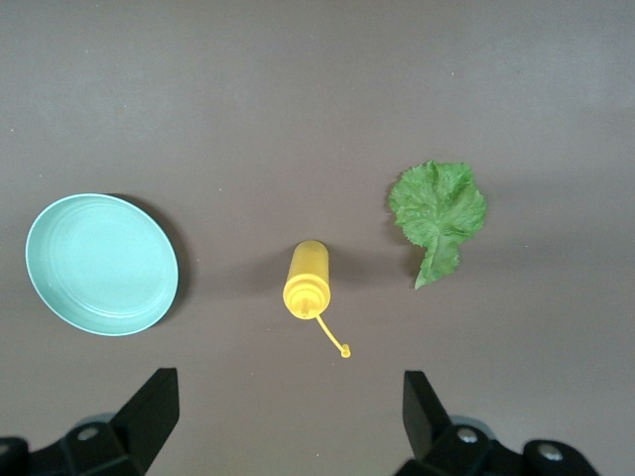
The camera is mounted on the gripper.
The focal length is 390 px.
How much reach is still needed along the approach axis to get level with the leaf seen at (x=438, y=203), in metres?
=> 0.329 metres.
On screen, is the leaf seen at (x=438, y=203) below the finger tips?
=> No.
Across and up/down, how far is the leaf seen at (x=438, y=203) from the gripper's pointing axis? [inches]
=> 6.4 inches right, 2.6 inches up.
